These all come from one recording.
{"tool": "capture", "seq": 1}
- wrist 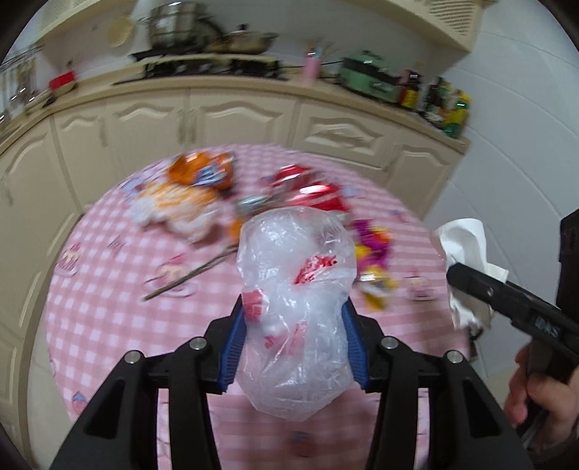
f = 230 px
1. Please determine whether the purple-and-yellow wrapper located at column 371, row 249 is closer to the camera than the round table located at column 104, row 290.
no
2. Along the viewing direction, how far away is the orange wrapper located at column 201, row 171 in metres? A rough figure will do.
The orange wrapper located at column 201, row 171 sits about 0.31 m away.
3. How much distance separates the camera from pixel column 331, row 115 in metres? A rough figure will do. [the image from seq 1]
Around 0.75 m.
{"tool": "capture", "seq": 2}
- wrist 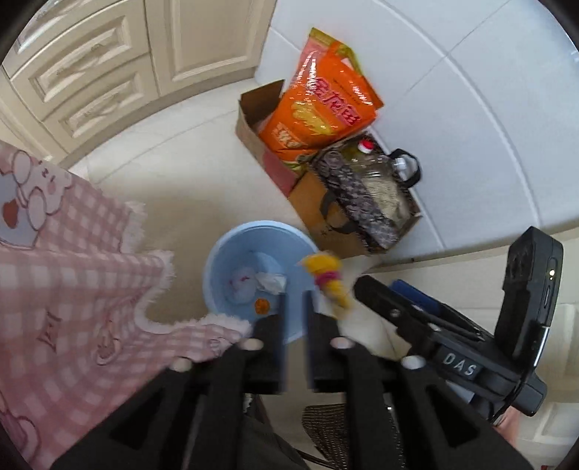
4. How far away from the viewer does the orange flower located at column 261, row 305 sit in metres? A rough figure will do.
Looks like 0.61 m.
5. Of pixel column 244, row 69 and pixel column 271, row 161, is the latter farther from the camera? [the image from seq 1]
no
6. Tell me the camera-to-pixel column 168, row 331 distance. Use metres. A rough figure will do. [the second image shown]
Approximately 0.23 m.
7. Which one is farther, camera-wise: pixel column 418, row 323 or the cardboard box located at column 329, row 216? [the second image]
The cardboard box located at column 329, row 216 is the farther one.
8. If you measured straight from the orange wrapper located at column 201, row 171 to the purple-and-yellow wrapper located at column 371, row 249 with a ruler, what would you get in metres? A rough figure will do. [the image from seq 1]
Close to 0.26 m.
